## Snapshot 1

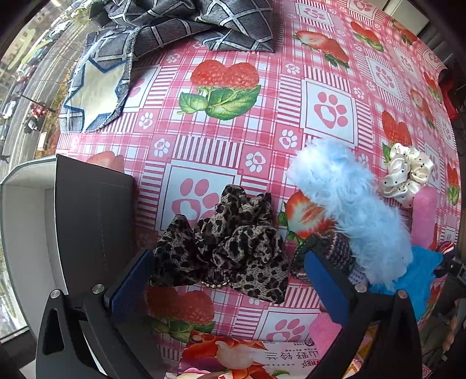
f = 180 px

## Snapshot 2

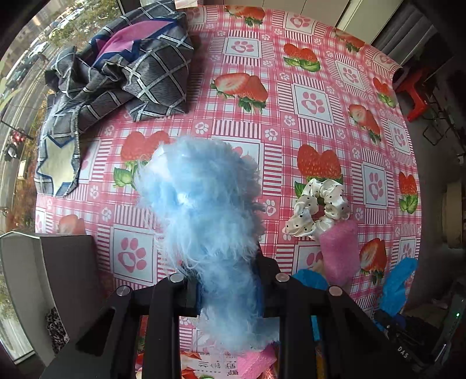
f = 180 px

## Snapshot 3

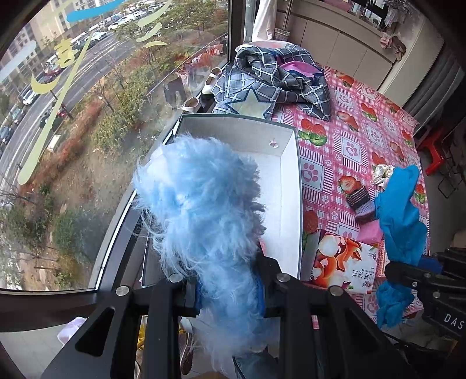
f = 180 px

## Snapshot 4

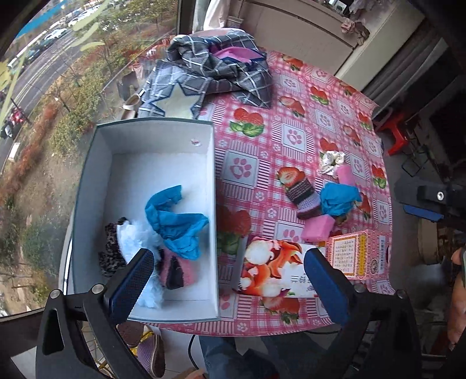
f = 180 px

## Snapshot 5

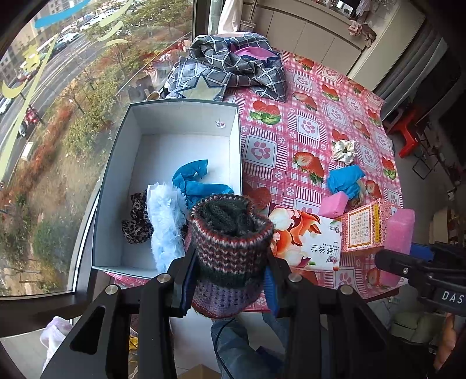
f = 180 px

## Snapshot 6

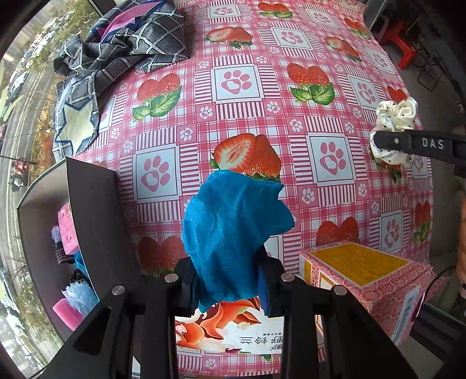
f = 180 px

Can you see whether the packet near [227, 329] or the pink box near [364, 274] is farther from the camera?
the packet
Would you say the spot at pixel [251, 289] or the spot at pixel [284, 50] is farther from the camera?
the spot at pixel [284, 50]
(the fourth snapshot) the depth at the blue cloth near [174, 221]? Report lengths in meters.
0.269 m
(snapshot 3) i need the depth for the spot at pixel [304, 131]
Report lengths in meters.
0.392 m
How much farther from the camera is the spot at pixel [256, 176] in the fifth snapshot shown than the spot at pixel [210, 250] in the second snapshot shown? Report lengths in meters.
0.278 m
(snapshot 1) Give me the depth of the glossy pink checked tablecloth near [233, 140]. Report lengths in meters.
0.159 m
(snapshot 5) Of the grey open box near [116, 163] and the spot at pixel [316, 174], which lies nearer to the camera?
the grey open box near [116, 163]
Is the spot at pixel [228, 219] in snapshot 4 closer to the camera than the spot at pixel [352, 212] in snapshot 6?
no
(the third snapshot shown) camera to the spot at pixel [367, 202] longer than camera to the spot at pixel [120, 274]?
no
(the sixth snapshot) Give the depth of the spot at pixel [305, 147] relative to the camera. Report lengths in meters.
0.213 m
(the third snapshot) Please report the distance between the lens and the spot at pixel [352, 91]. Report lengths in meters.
0.471 m
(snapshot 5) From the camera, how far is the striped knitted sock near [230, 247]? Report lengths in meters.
0.077 m
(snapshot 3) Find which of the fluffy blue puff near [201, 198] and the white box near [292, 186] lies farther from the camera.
the white box
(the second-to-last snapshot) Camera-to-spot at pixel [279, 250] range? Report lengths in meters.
0.245 m
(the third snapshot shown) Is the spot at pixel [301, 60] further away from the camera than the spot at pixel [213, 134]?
yes
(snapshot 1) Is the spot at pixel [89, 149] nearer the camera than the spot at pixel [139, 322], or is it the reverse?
the spot at pixel [139, 322]
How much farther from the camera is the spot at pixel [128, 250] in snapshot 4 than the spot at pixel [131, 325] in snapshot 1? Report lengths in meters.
0.074 m
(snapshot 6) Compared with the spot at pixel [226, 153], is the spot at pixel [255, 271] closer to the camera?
yes
